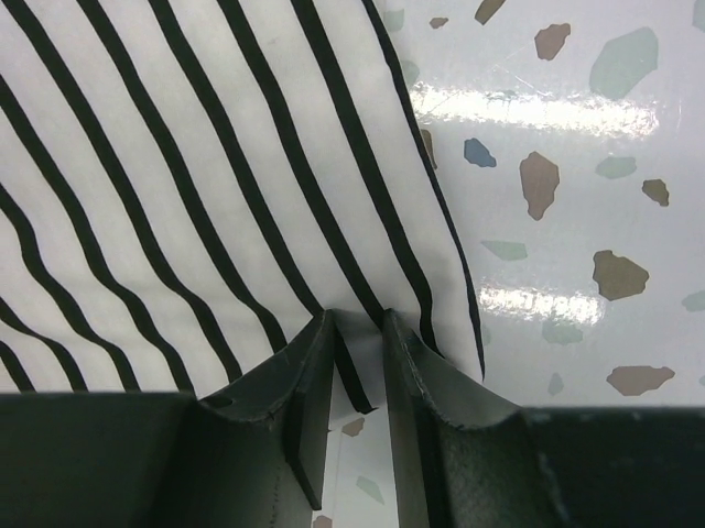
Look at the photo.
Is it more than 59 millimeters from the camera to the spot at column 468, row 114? yes
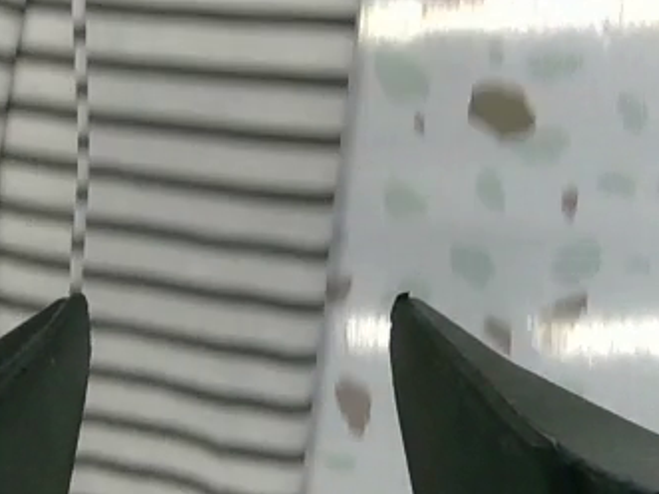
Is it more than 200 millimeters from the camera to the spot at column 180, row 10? yes
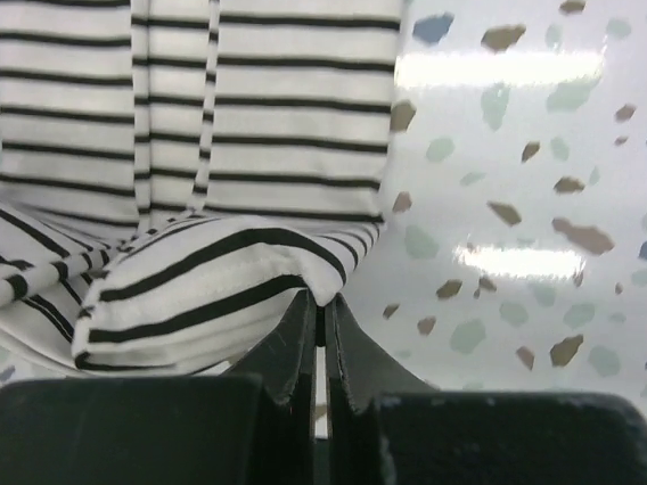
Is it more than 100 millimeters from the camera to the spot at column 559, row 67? yes
